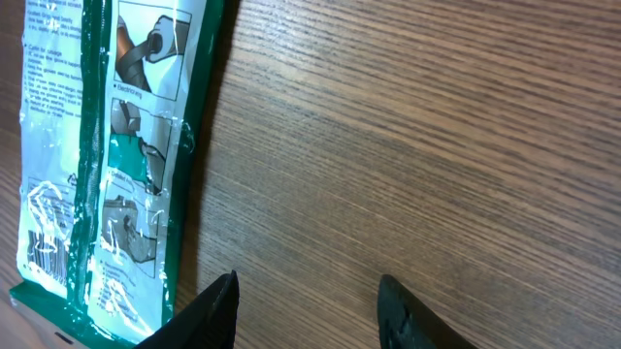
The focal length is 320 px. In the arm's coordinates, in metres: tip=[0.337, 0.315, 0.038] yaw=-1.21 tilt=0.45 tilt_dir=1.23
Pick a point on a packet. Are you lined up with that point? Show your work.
Packet: at (104, 190)
Where the gripper would land: (345, 238)
Error right in the image ≈ -0.139 m
Error up in the image ≈ 0.012 m
Image right, in the arm's axes = (cos(yaw), sin(yaw)) = (cos(-1.21), sin(-1.21)) = (0.353, -0.936)
Image up, in the arm's axes = (-sin(yaw), cos(yaw)) = (0.936, 0.353)
Move = error right * image right + error up * image up = -0.139 * (0.353, -0.936) + 0.012 * (0.936, 0.353) = (-0.038, 0.134) m
Goal = tip + move = (0.337, 0.315) + (-0.038, 0.134) = (0.299, 0.449) m
Distance to move = sqrt((-0.038)^2 + 0.134^2) = 0.139 m
Lined up (within 0.02 m)? 0.139 >= 0.02, so no
